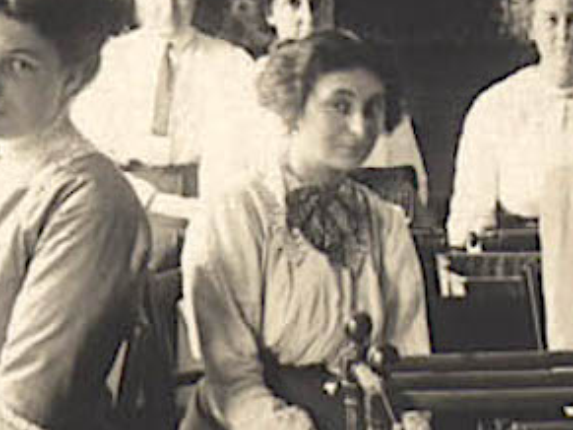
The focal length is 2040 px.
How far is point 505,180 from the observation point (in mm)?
3741

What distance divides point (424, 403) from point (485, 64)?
1.91 m

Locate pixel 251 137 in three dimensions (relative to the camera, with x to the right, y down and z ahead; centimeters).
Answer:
(-6, -12, 326)

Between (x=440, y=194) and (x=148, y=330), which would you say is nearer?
(x=148, y=330)

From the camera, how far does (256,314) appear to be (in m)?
3.09

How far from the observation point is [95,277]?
2810 millimetres

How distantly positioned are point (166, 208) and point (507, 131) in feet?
2.72

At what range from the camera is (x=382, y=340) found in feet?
10.3

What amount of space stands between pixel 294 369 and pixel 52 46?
65cm

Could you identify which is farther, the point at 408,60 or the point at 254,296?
the point at 408,60

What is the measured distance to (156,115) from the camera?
3.18 metres

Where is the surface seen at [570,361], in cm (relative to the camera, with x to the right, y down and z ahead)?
(28, 15, 202)

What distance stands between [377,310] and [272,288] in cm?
17

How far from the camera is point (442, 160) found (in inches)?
144

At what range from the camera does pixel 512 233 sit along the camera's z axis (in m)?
3.64

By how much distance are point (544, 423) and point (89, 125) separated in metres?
0.85

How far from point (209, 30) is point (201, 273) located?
0.47m

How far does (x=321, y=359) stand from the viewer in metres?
3.10

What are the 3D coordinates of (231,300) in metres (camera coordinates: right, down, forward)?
(-0.08, 0.13, 3.10)

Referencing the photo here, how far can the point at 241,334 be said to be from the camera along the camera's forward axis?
122 inches
